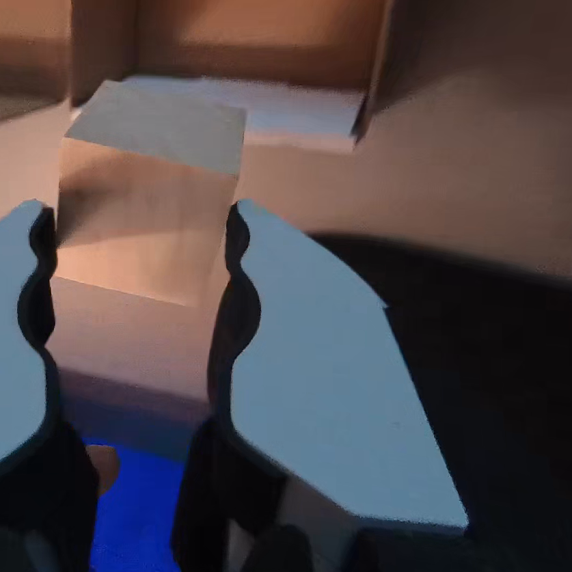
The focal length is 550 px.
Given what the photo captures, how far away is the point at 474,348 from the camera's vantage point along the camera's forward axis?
247mm

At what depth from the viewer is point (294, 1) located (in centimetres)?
21.4

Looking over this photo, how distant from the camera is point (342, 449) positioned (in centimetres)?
7.5

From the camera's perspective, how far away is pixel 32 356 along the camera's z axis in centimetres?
7.6

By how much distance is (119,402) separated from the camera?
1.046 feet

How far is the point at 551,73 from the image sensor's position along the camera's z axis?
0.718ft
